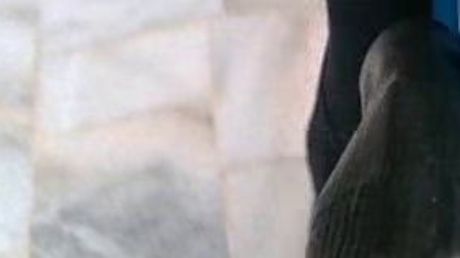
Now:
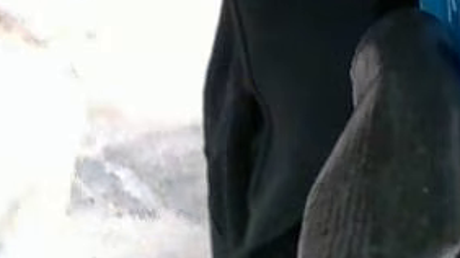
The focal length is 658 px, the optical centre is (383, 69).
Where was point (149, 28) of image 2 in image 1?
[84, 81]
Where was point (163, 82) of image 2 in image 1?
[108, 131]
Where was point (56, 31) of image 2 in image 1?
out of view
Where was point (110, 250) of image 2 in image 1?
out of view
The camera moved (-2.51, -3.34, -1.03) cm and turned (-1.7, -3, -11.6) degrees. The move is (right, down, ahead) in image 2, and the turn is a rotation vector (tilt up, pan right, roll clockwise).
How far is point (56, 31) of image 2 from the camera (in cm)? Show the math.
In image 1: out of view, so can't triangulate
Depth: about 96.2 cm
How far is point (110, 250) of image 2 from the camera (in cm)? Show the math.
In image 1: out of view, so can't triangulate
Depth: about 80.6 cm
